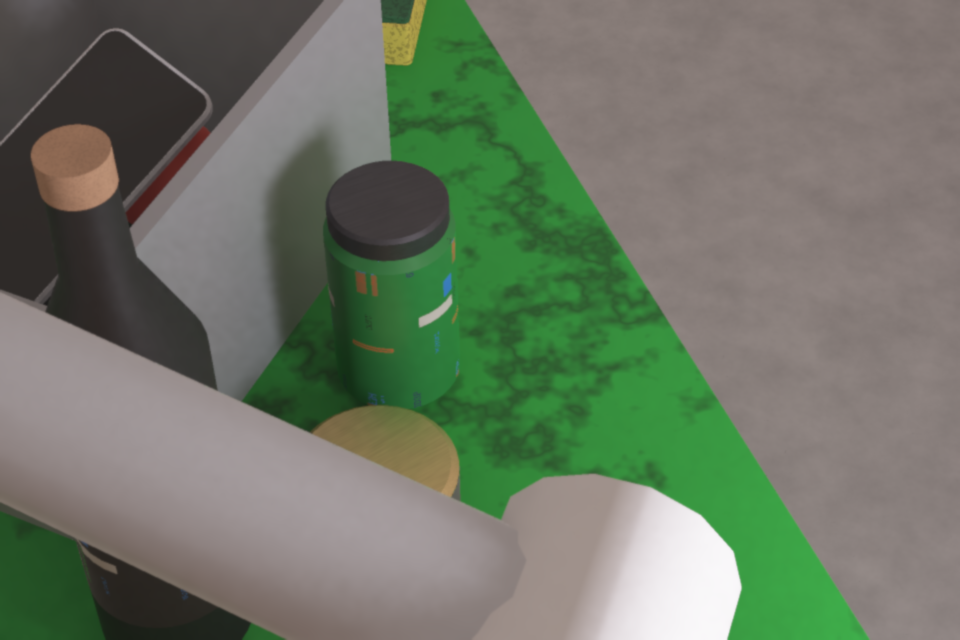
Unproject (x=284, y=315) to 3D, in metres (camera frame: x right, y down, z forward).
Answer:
(-0.108, -0.002, 1.025)

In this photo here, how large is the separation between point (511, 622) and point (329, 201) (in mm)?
445

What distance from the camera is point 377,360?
96.6cm

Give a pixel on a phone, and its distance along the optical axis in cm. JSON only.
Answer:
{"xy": [114, 104], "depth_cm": 93.3}

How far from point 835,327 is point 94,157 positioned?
5.524 feet

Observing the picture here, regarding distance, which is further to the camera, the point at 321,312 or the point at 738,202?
the point at 738,202

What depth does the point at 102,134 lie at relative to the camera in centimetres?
70.1

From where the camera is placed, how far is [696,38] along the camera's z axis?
2.665 m

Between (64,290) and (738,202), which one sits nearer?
(64,290)

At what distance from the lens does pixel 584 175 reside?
97.16 inches

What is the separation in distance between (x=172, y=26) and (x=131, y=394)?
0.579m

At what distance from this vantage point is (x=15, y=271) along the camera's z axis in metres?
0.909

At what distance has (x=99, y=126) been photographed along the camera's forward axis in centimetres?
93.0

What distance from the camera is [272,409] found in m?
1.003

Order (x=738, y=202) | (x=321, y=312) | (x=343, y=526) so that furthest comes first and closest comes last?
(x=738, y=202)
(x=321, y=312)
(x=343, y=526)

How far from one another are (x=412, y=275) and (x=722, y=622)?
1.340 ft

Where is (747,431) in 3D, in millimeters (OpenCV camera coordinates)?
(312, 130, 2160)

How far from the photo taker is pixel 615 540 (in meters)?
0.528
